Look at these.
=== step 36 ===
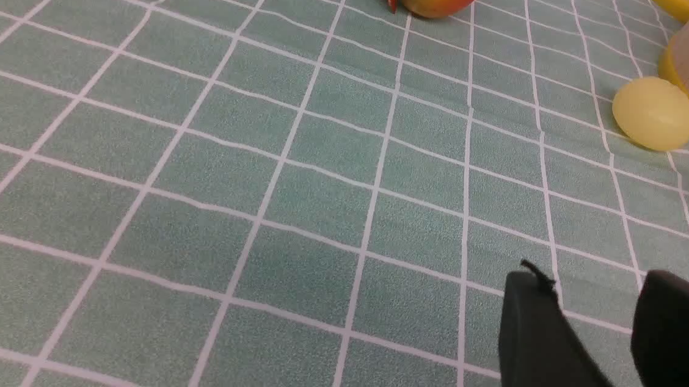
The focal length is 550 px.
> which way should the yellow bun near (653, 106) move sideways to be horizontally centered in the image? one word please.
left
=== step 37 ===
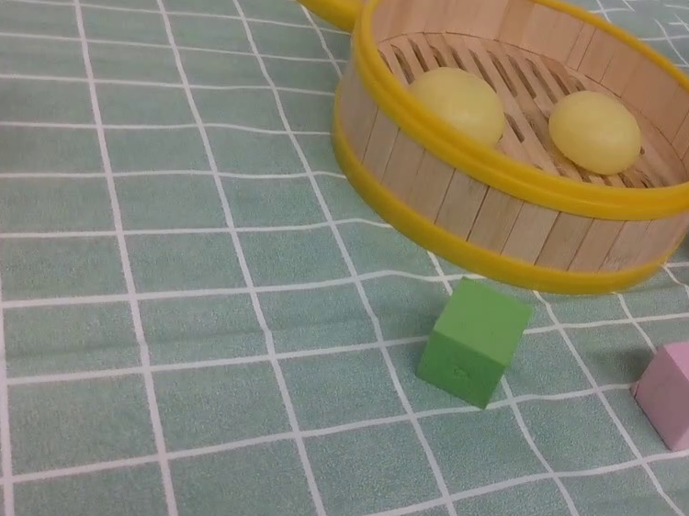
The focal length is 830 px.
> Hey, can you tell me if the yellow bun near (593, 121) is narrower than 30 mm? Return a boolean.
false
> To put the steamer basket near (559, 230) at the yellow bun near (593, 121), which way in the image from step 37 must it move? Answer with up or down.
up
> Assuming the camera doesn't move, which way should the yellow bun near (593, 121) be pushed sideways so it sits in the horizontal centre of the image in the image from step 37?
left
